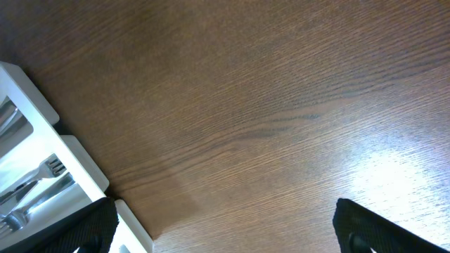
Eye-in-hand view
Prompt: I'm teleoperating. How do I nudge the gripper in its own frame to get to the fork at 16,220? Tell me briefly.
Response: The move is 30.1 centimetres left, 19.1 centimetres down and 16.8 centimetres forward.

